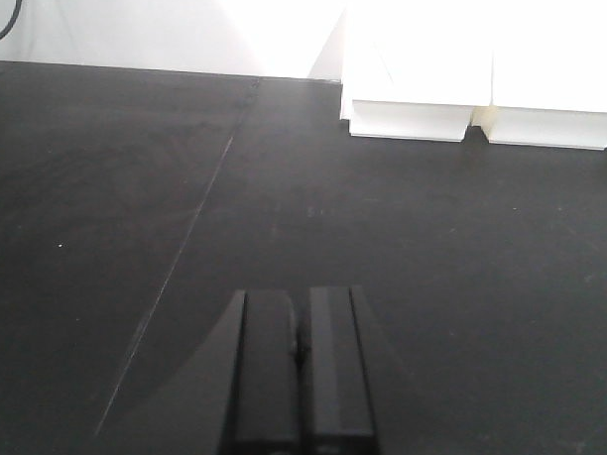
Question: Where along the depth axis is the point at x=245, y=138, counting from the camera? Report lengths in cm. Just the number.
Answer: 54.8

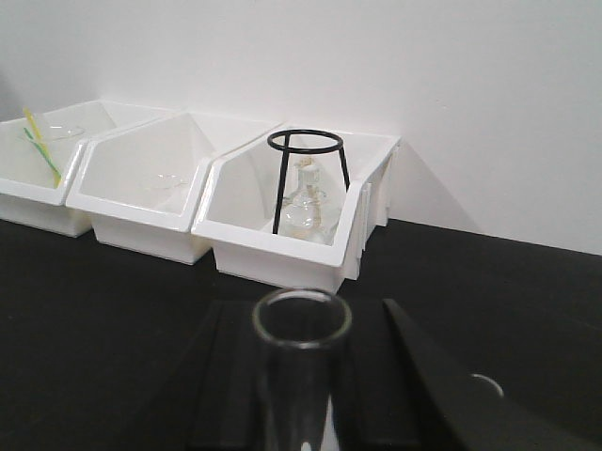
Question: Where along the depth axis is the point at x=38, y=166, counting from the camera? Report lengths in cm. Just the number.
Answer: 60.4

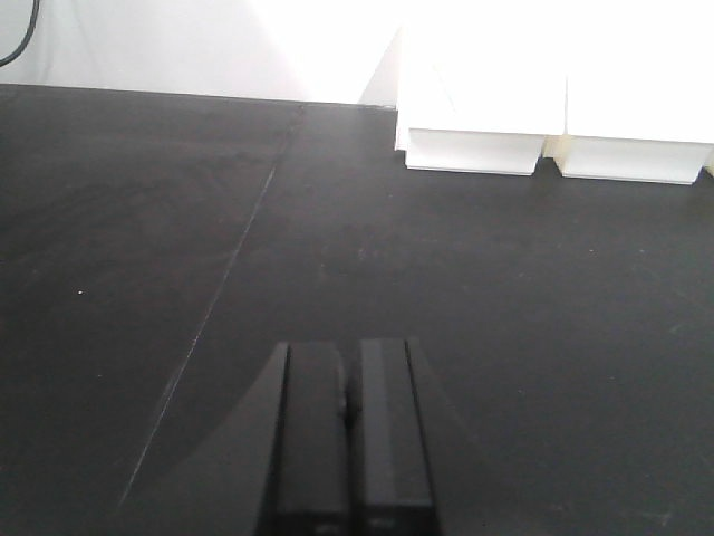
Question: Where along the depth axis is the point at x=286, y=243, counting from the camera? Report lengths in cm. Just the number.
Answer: 43.8

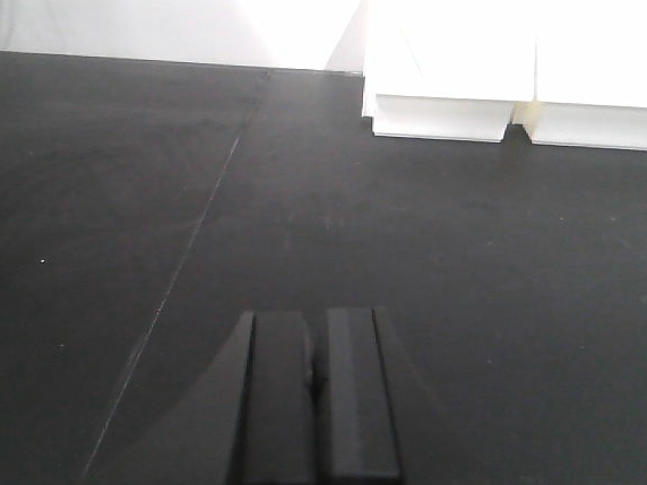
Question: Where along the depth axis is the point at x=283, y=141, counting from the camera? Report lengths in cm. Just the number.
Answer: 54.1

